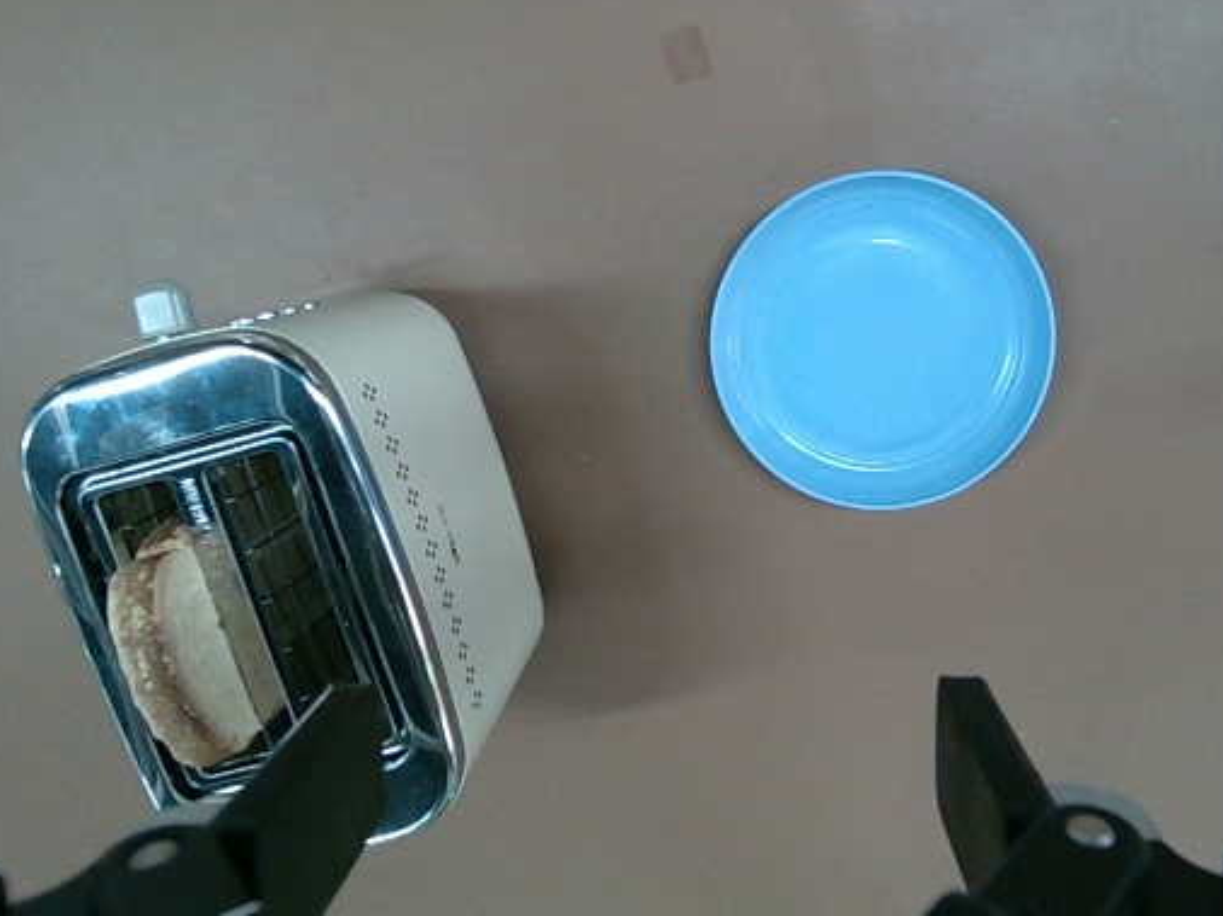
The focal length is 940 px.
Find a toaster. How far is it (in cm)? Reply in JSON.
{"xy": [317, 433], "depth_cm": 40.0}
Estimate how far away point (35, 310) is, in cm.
58.6
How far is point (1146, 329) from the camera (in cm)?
55.9
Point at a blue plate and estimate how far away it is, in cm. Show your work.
Pixel: (880, 312)
Opposite edges: (711, 340), (1055, 340)
Size in pixels = 1055 - 711 = 344 px
True size: about 20.0 cm
Depth = focal length * true size / size in pixels = 940 * 20.0 / 344 = 54.7 cm
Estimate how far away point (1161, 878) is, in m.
0.100
